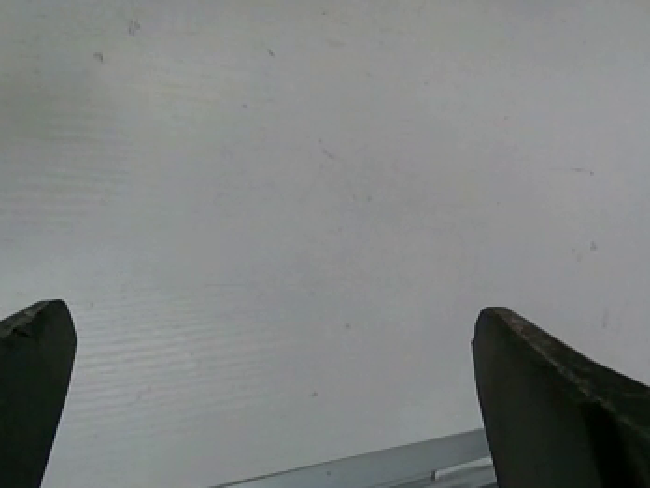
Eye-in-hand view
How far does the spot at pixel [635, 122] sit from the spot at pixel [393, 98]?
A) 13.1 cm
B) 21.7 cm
B
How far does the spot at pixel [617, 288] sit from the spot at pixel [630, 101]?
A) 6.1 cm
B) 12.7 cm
B
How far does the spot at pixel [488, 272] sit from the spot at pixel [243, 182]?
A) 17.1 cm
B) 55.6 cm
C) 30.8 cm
A
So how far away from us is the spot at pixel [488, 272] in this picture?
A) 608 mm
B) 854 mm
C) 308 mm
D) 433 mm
D
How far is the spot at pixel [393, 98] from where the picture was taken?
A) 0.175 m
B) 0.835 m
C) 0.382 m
C
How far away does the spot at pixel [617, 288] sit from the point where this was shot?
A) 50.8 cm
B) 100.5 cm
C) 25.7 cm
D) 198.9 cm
A
